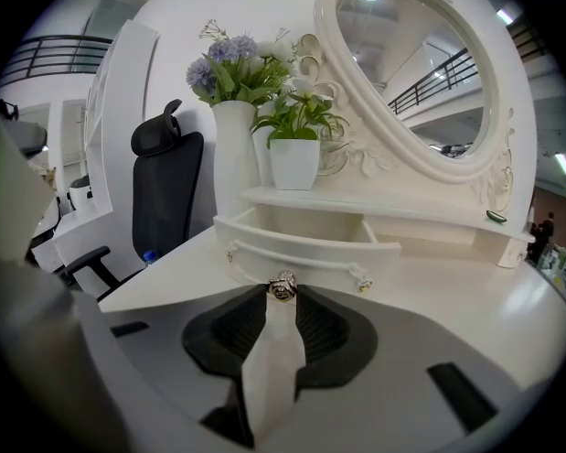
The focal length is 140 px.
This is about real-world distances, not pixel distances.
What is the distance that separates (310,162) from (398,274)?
21.2cm

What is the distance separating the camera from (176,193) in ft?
1.17

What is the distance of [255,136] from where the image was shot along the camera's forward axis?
20.9cm

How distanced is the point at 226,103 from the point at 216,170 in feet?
0.37

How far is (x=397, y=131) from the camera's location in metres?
0.17

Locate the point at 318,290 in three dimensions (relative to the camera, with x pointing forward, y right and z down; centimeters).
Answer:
(9.4, 2.6, 4.6)

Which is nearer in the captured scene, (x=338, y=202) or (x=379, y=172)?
(x=338, y=202)

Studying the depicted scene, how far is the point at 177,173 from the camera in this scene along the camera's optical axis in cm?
35.0

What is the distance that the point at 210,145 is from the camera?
14.80 inches

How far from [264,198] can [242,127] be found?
0.452ft

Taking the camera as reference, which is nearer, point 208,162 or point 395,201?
point 395,201

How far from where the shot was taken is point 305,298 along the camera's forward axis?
8.9 centimetres

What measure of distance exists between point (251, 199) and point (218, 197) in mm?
96

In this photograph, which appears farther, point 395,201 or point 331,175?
point 331,175

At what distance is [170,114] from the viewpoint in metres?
0.27

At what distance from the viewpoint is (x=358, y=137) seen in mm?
206

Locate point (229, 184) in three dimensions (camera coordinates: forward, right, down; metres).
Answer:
(0.218, -0.091, -0.070)

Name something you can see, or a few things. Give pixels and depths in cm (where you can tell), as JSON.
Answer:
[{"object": "small metal knob", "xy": [282, 285]}, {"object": "oval mirror", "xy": [421, 72]}, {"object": "drawer", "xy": [305, 239]}, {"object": "white pot", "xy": [293, 162], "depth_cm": 16.8}, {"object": "low shelf", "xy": [376, 205], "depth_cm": 13.5}]
